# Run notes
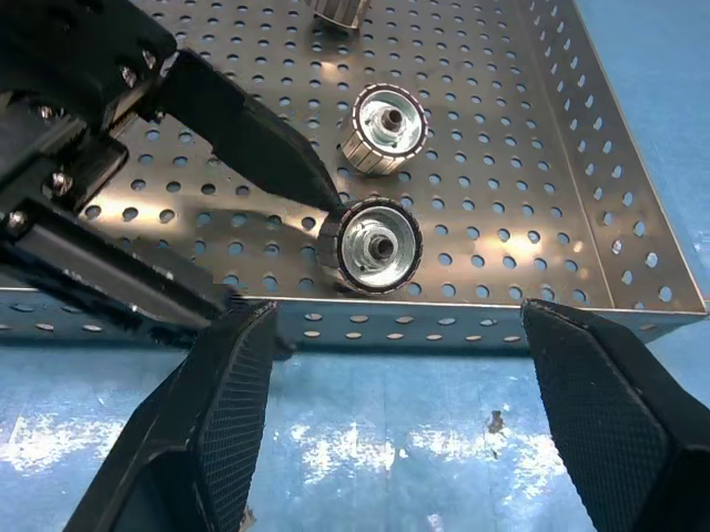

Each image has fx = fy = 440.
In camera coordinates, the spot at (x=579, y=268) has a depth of 21.0 centimetres.
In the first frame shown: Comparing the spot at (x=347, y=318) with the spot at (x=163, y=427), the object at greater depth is the spot at (x=347, y=318).
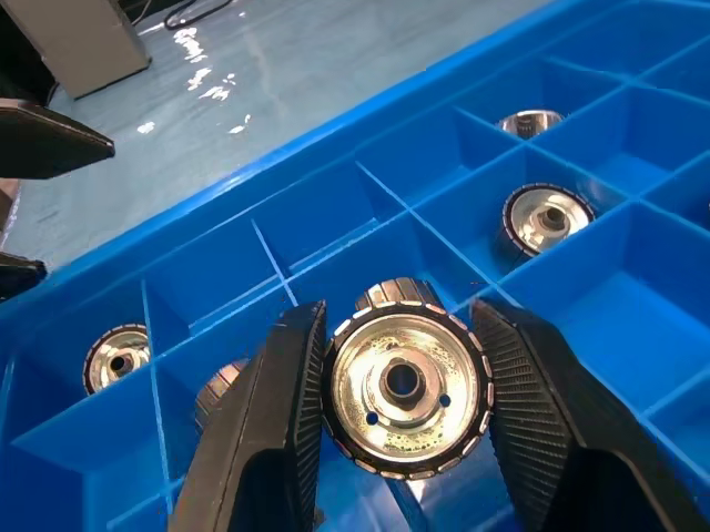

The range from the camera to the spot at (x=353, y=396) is 9.1 centimetres.
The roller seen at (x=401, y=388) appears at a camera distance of 9.0 centimetres.
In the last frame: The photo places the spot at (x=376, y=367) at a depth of 9.2 centimetres.
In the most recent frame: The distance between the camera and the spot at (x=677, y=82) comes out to 20.0 centimetres.
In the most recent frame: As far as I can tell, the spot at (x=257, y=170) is 19.0 centimetres from the camera.
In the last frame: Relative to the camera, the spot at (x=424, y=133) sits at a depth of 21.5 centimetres.
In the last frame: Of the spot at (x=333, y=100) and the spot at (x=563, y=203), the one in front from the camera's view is the spot at (x=563, y=203).
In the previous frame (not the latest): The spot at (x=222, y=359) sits 7.3 centimetres from the camera.
